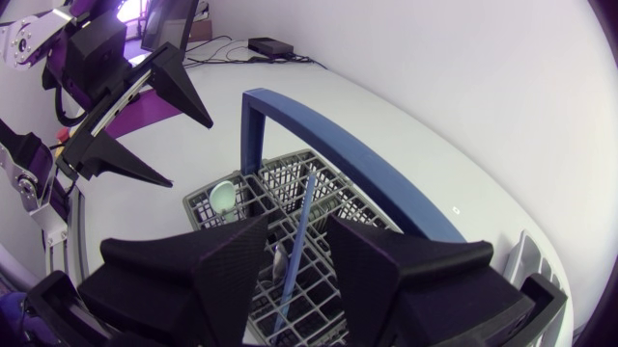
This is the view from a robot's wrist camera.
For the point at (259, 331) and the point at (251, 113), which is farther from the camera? The point at (251, 113).
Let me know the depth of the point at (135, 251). ~3.8 cm.
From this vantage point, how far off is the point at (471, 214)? ~35.5 cm.
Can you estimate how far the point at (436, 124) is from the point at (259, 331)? ~70.0 cm.
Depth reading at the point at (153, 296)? ~3.1 cm.
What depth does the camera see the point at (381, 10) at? ~56.6 cm.
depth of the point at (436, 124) ~58.8 cm.
